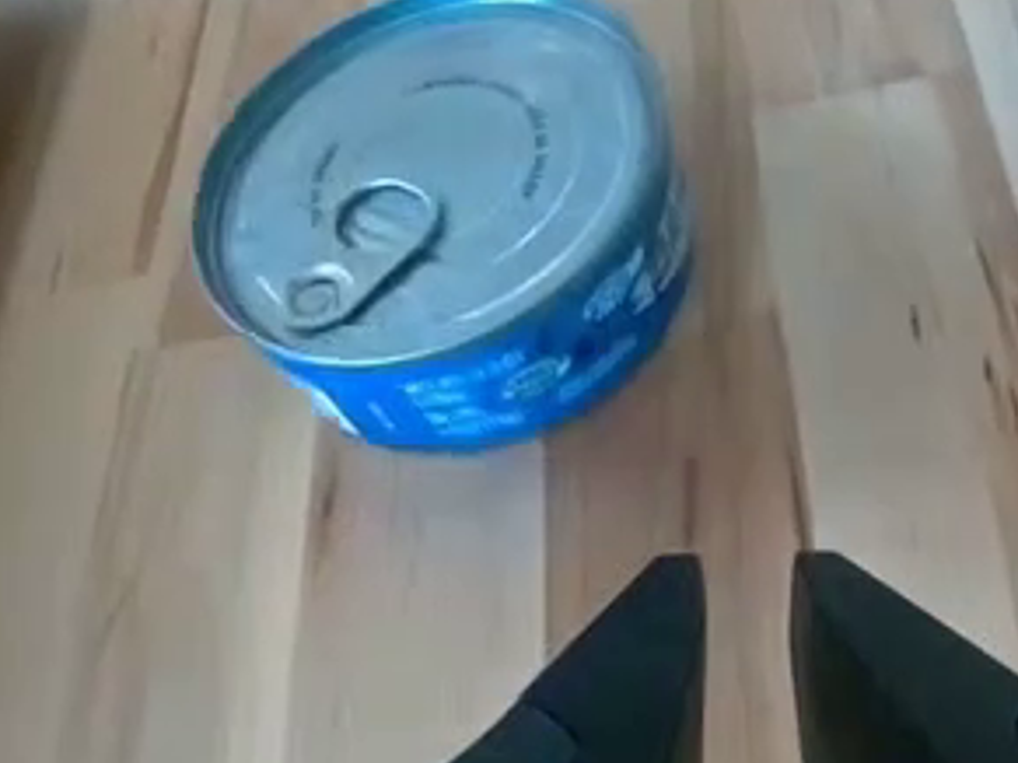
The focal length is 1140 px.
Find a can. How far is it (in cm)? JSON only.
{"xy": [446, 208], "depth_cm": 18.5}
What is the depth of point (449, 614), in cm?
18.6
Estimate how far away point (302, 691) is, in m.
0.184
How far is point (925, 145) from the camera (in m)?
0.213
